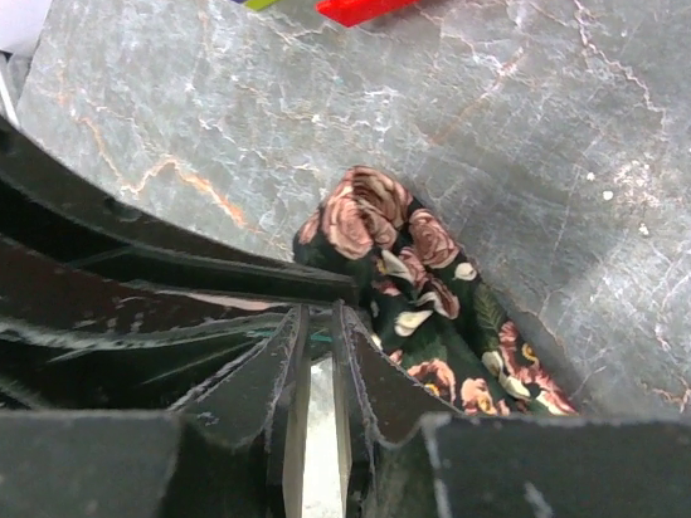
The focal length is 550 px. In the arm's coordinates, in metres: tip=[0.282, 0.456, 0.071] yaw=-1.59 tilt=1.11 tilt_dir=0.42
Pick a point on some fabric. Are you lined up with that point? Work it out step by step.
Fabric: pixel (370, 236)
Spot straight below the gripper: (397, 313)
Offset right in the image ≈ -0.003 m
Offset up in the image ≈ 0.024 m
Image right, in the arm's axes = (cos(yaw), sin(yaw)) = (cos(-1.59), sin(-1.59)) = (-0.019, -1.000)
Image up, in the arm's axes = (-sin(yaw), cos(yaw)) = (1.000, -0.019)
Move = offset right × image right + offset up × image up = -0.003 × (-0.019, -1.000) + 0.024 × (1.000, -0.019) = (0.024, 0.003) m
Goal = tip + move = (0.282, 0.456) + (0.024, 0.003) = (0.306, 0.459) m
Length of the move = √(0.024² + 0.003²) = 0.024 m
Lined up (within 0.02 m)? 0.024 ≥ 0.02, so no
